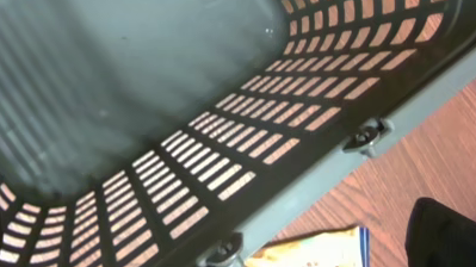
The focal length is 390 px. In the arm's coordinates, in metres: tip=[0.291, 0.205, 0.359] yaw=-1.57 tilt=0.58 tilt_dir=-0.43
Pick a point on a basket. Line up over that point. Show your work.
Basket: at (130, 47)
Going straight down, the gripper lands at: (113, 132)
Gap right in the picture ≈ 0.016 m
Gap up in the picture ≈ 0.094 m
Picture right, in the arm's axes = (cos(yaw), sin(yaw)) = (cos(-1.57), sin(-1.57)) = (0.001, -1.000)
Picture up, in the arm's axes = (-sin(yaw), cos(yaw)) = (1.000, 0.001)
Move = gap right × picture right + gap up × picture up = 0.016 × (0.001, -1.000) + 0.094 × (1.000, 0.001) = (0.094, -0.016) m
Goal = tip + move = (0.291, 0.205) + (0.094, -0.016) = (0.385, 0.189) m
Distance to move = √(0.094² + (-0.016)²) = 0.095 m
Lined up before moving (within 0.02 m)? 0.095 ≥ 0.02, so no
